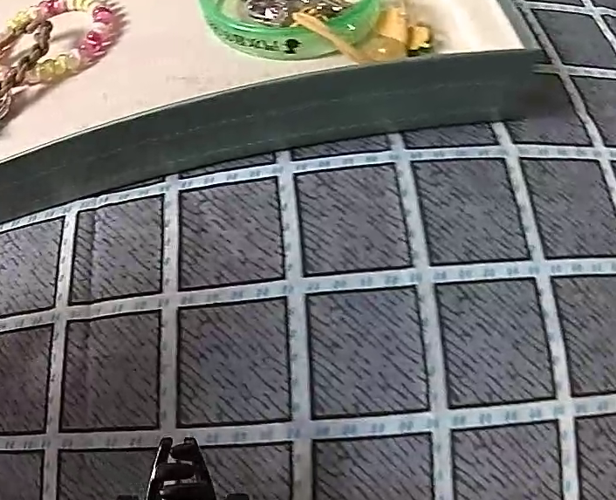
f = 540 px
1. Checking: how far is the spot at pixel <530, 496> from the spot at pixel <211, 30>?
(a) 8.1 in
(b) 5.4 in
a
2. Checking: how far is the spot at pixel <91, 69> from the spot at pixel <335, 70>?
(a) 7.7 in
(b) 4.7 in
b
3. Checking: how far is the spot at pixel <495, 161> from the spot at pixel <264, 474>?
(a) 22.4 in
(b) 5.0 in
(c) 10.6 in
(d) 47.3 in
b
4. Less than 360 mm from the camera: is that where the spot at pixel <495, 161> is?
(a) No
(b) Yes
b
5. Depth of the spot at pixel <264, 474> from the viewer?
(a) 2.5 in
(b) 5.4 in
b
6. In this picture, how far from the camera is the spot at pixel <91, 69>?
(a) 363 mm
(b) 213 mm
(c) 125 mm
b
